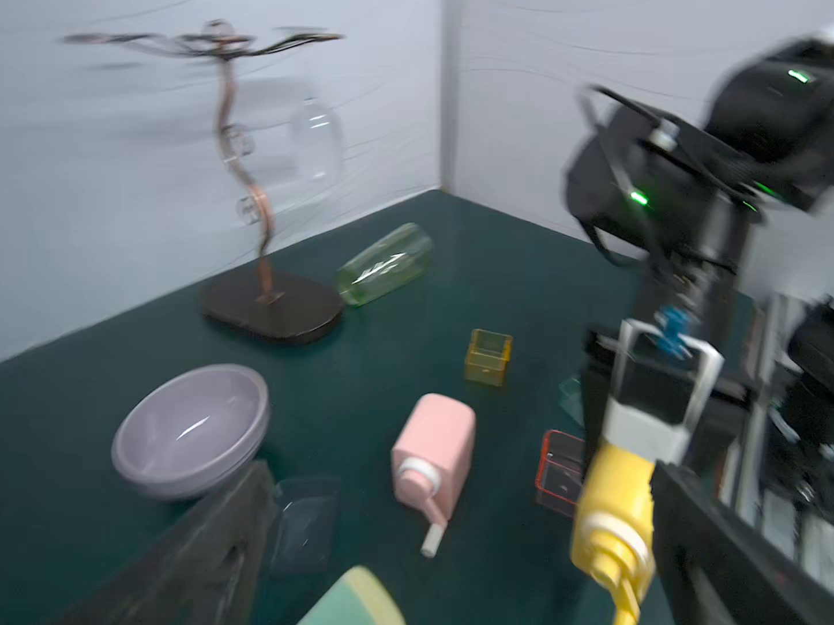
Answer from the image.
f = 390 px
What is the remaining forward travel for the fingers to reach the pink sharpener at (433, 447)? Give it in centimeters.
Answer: It's 15.5 cm.
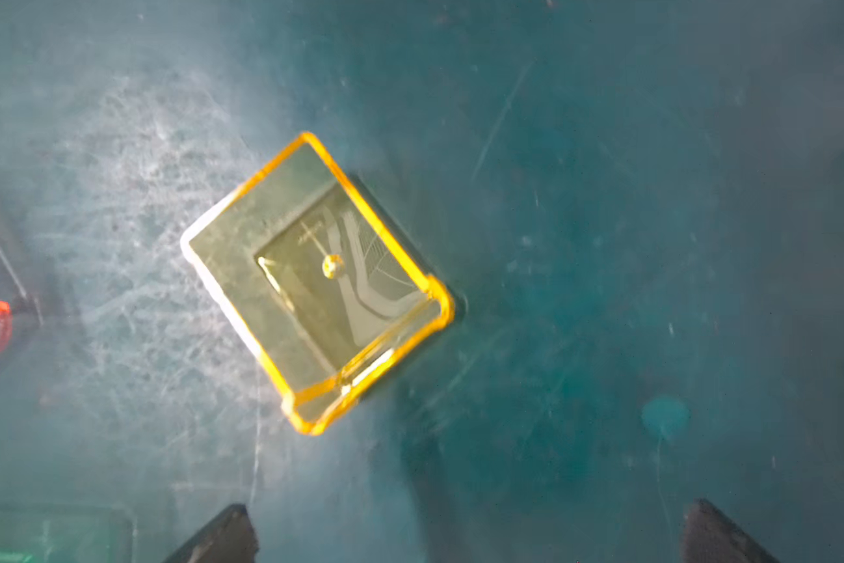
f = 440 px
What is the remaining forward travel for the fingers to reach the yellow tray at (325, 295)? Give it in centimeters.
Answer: It's 6.4 cm.
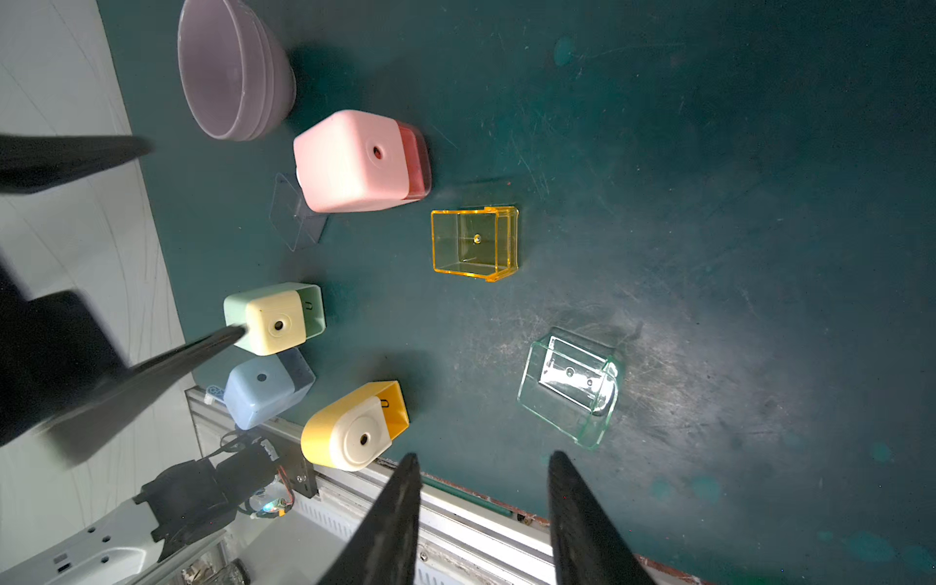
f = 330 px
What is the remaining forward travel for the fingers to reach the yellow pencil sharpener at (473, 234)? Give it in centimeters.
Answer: It's 19.3 cm.
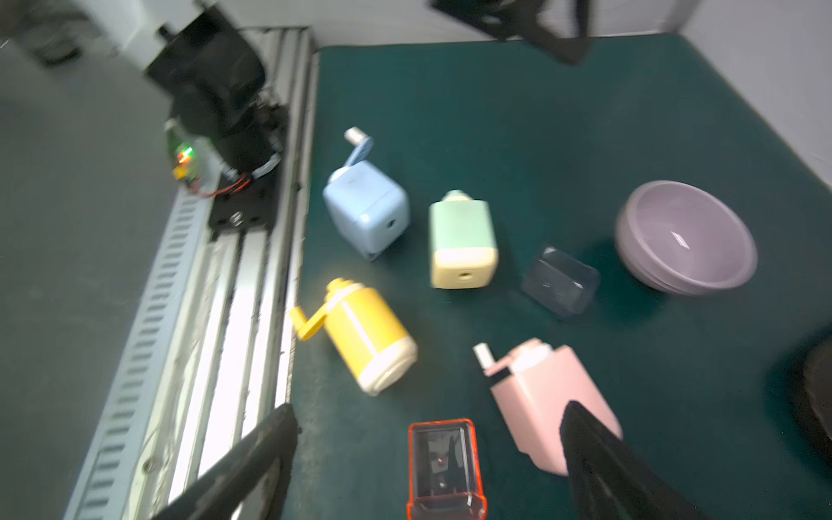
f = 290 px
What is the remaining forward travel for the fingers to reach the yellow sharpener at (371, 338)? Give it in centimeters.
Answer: It's 10.4 cm.
